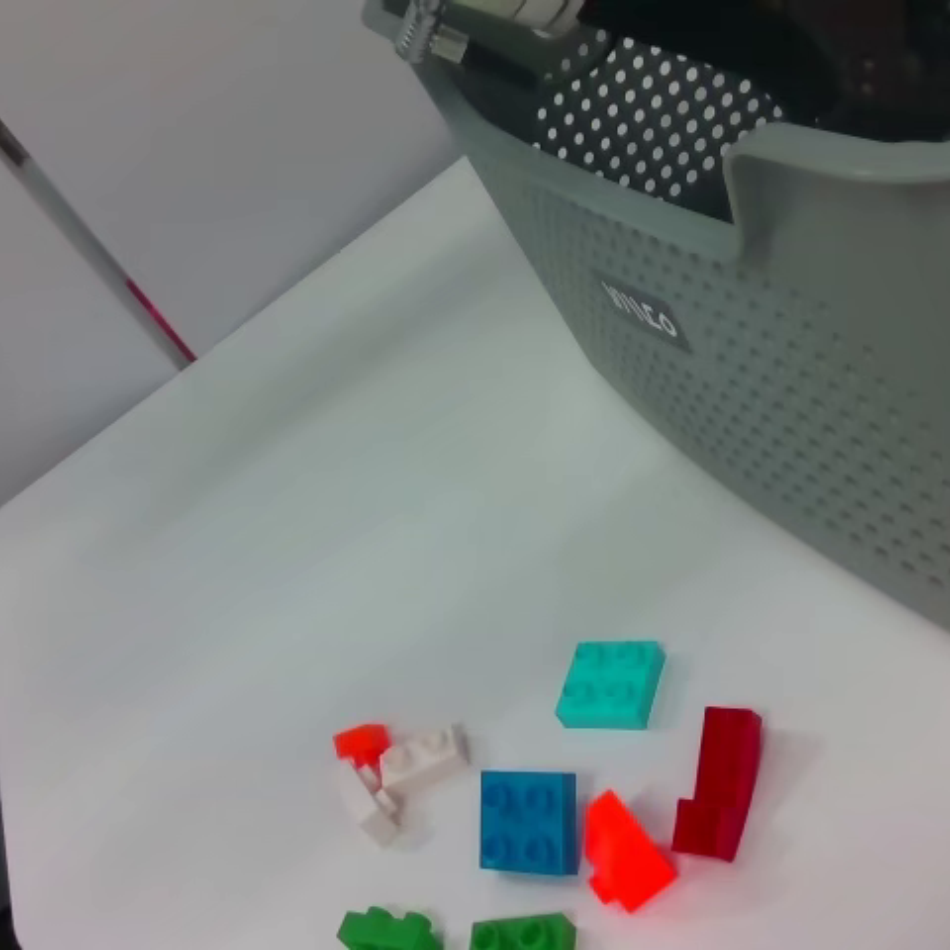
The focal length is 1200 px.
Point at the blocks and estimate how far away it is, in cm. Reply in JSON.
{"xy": [527, 820], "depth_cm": 38.1}
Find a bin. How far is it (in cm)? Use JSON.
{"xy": [840, 379], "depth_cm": 29.7}
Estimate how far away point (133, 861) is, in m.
0.50
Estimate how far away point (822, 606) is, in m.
0.40
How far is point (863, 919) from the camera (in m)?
0.32
